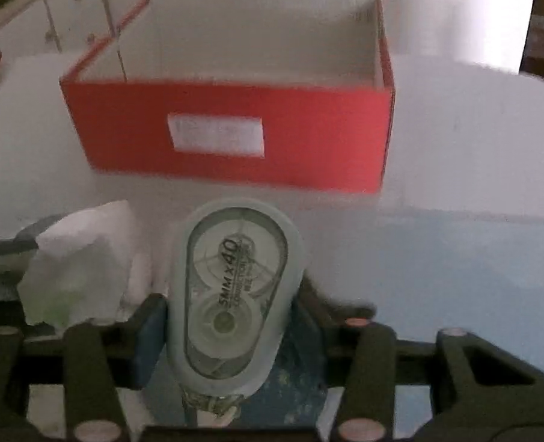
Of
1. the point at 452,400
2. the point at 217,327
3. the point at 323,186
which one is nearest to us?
the point at 452,400

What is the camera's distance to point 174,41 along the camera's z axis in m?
0.520

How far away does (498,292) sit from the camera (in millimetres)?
309

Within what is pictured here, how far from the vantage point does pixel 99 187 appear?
1.340ft

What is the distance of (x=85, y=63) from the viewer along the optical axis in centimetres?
37.5

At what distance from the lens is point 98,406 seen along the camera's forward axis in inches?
2.51

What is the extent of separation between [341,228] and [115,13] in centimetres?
121.3

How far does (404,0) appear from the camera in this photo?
1.114 meters

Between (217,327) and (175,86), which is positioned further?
(175,86)

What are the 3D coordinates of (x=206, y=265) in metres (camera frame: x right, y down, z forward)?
(-0.021, 0.015, 0.146)

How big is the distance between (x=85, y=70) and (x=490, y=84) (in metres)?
0.471

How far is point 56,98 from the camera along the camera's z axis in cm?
53.6

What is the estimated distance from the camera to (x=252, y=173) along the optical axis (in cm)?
38.9

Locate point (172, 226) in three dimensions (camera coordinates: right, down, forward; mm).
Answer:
(-83, 5, 372)

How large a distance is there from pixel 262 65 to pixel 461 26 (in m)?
0.917

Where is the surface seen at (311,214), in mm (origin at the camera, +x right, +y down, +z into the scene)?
(33, -5, 373)

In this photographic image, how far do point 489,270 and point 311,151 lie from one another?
0.567 feet

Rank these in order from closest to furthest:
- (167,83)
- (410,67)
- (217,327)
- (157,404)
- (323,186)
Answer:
(217,327), (157,404), (167,83), (323,186), (410,67)

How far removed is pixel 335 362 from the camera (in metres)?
0.099

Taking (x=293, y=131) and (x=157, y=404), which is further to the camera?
(x=293, y=131)

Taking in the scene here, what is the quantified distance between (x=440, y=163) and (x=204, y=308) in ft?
1.099

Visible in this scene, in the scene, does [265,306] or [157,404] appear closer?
[265,306]

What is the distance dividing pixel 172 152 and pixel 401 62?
33.1cm
